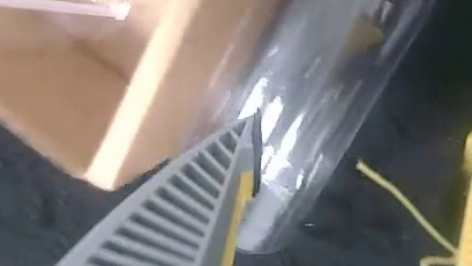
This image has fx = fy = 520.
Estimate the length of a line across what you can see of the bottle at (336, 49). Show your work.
Real size ≈ 3.9 cm
Opposite edges: (278, 22), (390, 74)
Size in the image = sqrt((390 - 278)^2 + (74 - 22)^2) = 123 px
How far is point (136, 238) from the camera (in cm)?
8.9
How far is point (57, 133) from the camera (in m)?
0.15
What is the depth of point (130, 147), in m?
0.13
